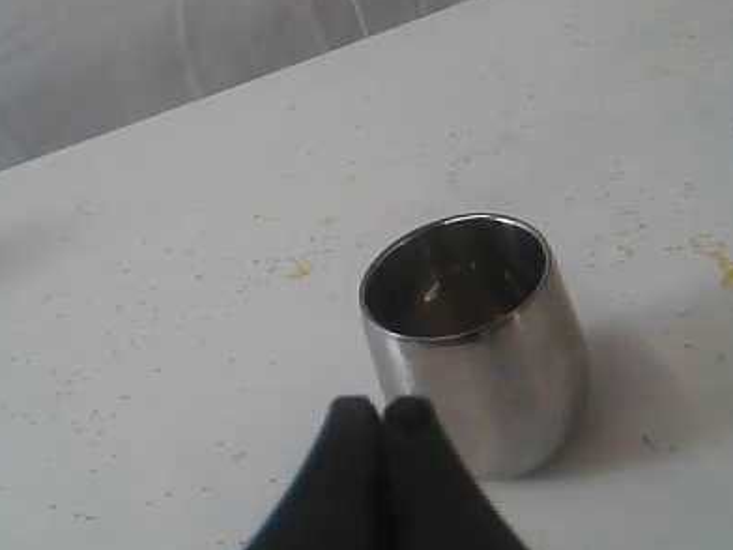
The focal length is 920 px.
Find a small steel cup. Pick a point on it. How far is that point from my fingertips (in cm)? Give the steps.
Where the fingertips would meet: at (380, 464), depth ≈ 12.0 cm
Small steel cup: at (479, 343), depth ≈ 28.6 cm
Forward = object depth - fingertip depth = 28.6 - 12.0 = 16.6 cm
Right of the fingertips ≈ 3.3 cm
Down from the fingertips ≈ 0.7 cm
Distance = √(forward² + right² + down²) = √(16.6² + 3.3² + 0.7²) = 16.9 cm
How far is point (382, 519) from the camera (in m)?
0.091
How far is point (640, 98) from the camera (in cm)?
51.8
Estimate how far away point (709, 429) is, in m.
0.318
